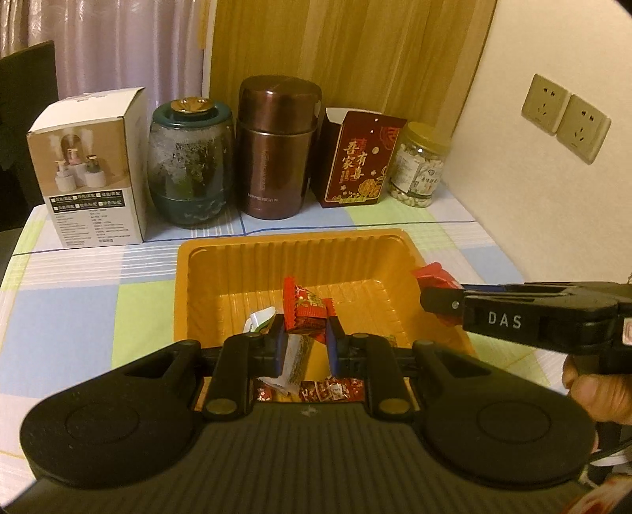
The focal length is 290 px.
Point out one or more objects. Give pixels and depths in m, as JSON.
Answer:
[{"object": "orange plastic tray", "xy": [221, 253], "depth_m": 0.305}, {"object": "white box", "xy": [91, 174], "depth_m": 0.264}, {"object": "nut jar", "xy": [419, 166], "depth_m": 0.478}, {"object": "brown metal canister", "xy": [277, 150], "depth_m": 0.372}, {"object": "red gift box", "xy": [362, 158], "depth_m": 0.430}, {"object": "small red snack packet", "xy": [306, 310], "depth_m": 0.151}]

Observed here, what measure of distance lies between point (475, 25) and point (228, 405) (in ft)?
2.200

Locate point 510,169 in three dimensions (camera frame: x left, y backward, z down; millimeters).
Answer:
(-388, -452, -154)

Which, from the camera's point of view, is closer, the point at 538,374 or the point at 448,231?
the point at 538,374

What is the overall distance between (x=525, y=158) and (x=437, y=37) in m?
0.273

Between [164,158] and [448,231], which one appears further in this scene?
[448,231]

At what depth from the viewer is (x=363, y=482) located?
39 millimetres

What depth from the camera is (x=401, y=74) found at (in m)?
0.437

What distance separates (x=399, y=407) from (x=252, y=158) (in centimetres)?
37.2

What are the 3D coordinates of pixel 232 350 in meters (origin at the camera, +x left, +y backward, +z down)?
(0.024, -0.089, 0.032)

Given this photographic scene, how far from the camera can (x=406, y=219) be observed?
1.643 feet

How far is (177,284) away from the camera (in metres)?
0.257

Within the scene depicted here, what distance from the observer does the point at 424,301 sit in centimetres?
20.6

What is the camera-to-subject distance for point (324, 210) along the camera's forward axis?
477mm

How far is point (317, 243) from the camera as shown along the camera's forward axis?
0.332 meters

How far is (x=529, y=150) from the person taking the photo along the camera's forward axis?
40.2cm

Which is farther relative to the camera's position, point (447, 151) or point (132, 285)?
point (447, 151)

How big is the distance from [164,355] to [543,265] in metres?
0.572
